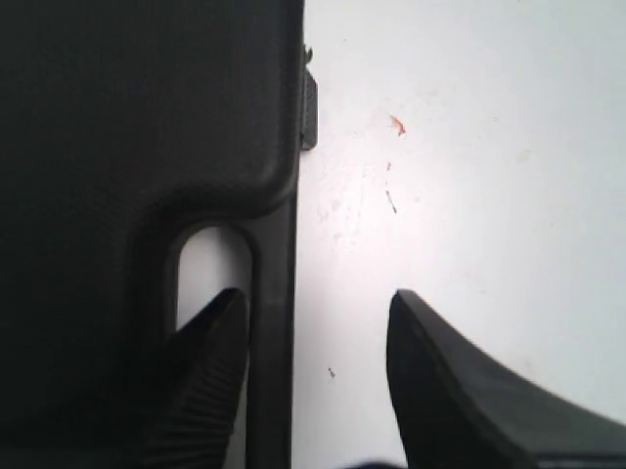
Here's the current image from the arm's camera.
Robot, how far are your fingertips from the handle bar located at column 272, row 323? 2.9 cm
